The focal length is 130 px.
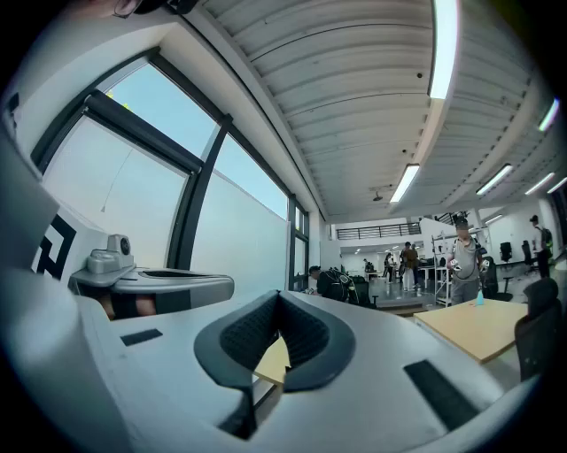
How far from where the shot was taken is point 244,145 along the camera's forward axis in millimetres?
1360

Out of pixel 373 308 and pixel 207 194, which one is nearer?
pixel 207 194

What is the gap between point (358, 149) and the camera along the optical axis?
1626 millimetres

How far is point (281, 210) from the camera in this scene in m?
2.168

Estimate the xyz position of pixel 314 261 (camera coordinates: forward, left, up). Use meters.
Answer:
(2.817, -0.766, -0.784)

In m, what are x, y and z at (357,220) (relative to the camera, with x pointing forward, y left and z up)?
(3.687, -2.330, 0.148)

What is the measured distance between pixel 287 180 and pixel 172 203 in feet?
5.641

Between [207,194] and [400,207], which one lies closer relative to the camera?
[207,194]

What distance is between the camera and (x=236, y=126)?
3.943ft

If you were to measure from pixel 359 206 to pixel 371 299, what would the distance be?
2.409 metres

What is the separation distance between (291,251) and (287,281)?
489 millimetres

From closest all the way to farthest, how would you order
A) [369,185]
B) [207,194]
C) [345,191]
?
1. [207,194]
2. [369,185]
3. [345,191]

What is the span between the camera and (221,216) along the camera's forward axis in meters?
1.067

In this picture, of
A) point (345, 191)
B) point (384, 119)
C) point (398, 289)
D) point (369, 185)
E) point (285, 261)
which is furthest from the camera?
point (398, 289)

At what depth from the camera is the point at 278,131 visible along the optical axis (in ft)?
4.427

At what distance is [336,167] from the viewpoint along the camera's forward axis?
2.065 m

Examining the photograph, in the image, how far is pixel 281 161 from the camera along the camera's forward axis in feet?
5.564

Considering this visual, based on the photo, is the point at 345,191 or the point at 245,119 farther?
the point at 345,191

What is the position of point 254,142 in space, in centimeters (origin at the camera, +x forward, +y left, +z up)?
(139.9, 29.4, 97.9)

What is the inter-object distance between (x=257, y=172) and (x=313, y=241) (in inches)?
78.67

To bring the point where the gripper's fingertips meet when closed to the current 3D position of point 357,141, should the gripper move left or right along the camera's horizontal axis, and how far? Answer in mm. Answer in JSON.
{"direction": "right", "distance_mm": 1060}

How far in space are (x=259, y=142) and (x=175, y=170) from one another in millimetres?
1022

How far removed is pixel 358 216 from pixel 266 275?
11.152 ft

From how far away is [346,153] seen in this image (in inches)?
68.28

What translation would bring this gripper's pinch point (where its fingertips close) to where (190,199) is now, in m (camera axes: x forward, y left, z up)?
(0.646, 0.566, 0.220)

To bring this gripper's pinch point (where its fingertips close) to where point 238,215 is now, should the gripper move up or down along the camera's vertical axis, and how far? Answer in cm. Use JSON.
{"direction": "up", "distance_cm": 15.2}

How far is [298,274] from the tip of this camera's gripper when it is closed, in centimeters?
254.3
